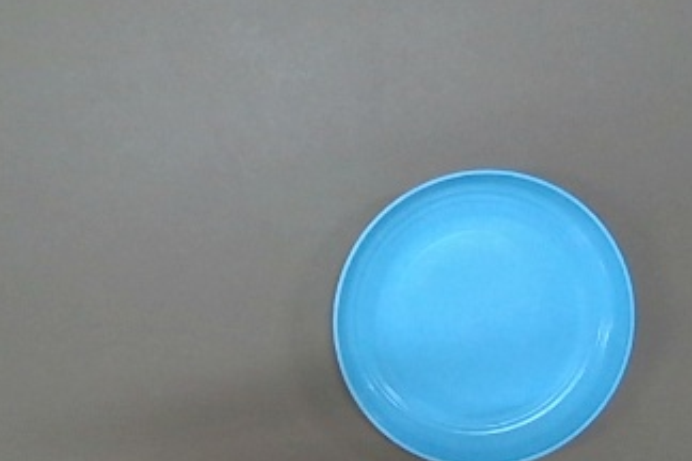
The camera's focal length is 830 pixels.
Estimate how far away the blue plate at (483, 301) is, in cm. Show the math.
Physical size ≈ 19.5 cm
Opposite edges: (334, 320), (633, 320)
Size in the image = 633 - 334 = 299 px
Distance = focal length * physical size / size in the image = 830 * 19.5 / 299 = 54.1 cm
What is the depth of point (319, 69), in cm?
54.4
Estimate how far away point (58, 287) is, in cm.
55.5
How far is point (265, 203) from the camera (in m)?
0.552
